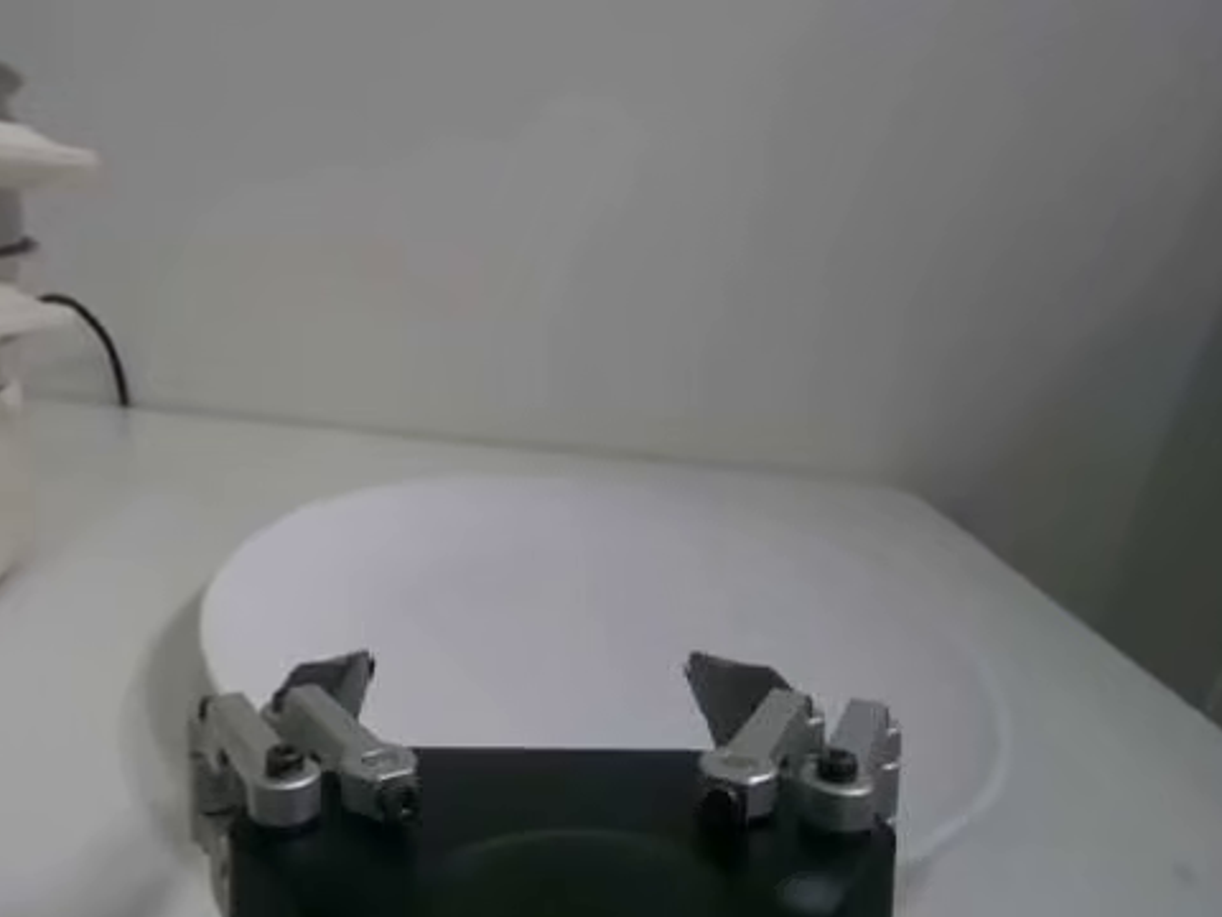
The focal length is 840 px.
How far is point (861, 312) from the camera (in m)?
0.613
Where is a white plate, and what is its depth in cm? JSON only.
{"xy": [530, 594], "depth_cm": 40.8}
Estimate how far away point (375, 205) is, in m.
0.610
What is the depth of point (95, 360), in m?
0.664
